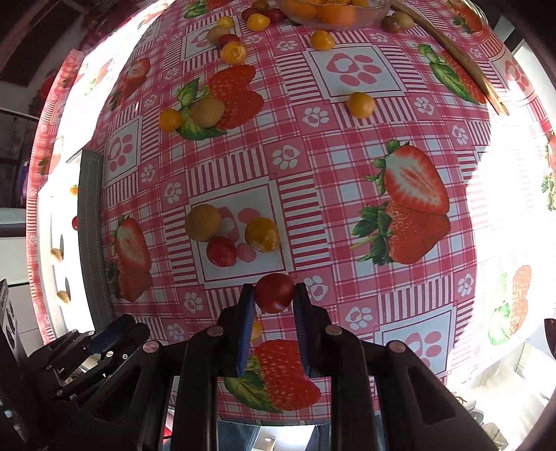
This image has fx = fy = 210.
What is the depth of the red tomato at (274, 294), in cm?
11.6
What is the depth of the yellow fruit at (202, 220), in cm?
13.8
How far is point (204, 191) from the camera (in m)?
0.16
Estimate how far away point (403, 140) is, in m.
0.12
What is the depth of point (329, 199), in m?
0.14
